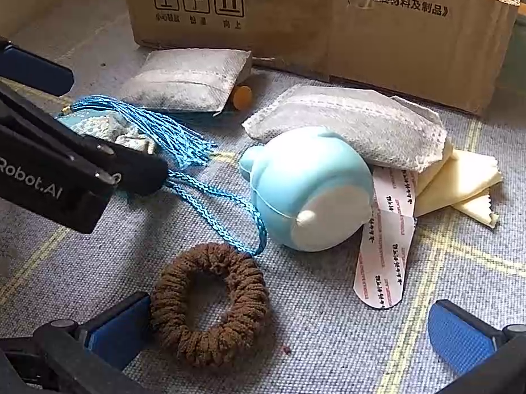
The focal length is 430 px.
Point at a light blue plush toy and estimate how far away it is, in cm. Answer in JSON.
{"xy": [313, 190], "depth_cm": 14.5}
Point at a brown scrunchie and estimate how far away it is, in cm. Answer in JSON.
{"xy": [211, 304], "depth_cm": 15.6}
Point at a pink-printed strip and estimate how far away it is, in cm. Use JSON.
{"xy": [384, 250], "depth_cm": 16.8}
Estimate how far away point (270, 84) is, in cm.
25.9
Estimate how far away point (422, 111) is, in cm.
20.3
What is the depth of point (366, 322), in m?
0.154
